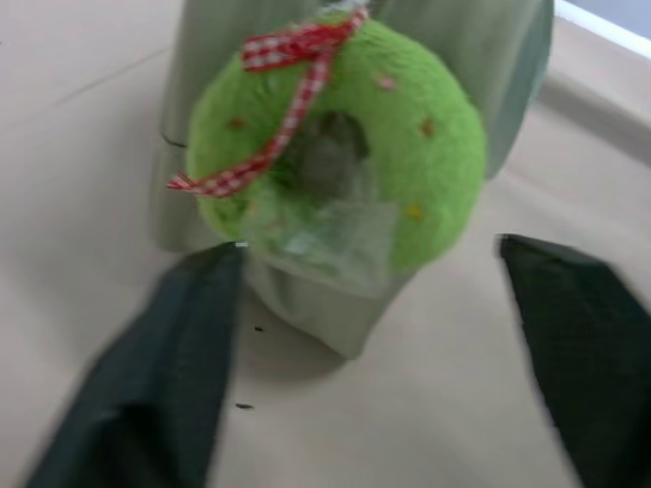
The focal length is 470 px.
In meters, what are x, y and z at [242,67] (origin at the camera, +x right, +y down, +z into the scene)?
(-0.018, -0.039, 0.103)

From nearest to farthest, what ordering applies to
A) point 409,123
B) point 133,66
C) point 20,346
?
point 409,123, point 20,346, point 133,66

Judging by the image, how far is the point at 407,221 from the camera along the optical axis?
10.3 cm

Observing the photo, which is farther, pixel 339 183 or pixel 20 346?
pixel 20 346

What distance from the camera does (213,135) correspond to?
0.111 meters

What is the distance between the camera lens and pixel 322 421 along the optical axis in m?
0.166

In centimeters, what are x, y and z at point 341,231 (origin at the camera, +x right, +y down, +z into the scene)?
(0.4, -0.3, 10.7)

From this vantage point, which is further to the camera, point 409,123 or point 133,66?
point 133,66

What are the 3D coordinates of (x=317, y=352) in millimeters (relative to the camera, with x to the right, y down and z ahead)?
(-3, 42, 183)

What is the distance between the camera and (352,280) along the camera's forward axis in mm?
105

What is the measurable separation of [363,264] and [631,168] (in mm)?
356

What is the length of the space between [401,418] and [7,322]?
14.1cm

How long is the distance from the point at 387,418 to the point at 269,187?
0.344 ft

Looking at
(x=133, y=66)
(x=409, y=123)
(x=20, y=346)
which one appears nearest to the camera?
(x=409, y=123)

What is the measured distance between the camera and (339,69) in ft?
0.329

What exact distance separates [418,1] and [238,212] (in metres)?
0.065

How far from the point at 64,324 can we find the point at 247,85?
0.112 m

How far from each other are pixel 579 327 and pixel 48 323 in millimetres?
162

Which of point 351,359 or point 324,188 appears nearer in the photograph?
point 324,188

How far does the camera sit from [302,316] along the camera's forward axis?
6.36 inches

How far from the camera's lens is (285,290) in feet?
0.502

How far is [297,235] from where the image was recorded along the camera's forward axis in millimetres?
109

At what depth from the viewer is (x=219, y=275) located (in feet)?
0.294
